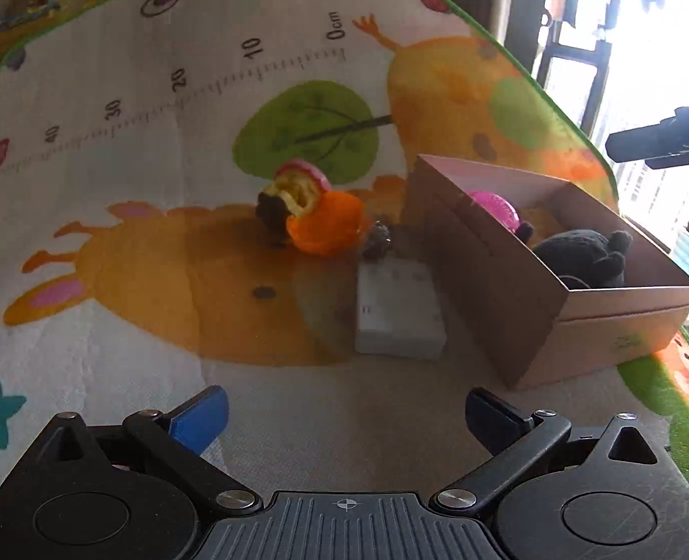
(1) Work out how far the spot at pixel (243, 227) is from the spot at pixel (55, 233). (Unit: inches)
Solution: Approx. 6.6 in
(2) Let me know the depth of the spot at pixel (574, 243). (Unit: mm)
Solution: Approx. 214 mm
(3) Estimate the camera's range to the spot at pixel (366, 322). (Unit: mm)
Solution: Approx. 196 mm
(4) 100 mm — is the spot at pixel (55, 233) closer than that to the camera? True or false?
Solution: False
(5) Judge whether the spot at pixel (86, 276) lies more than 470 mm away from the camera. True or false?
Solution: False
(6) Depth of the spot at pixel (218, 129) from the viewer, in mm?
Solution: Approx. 394 mm
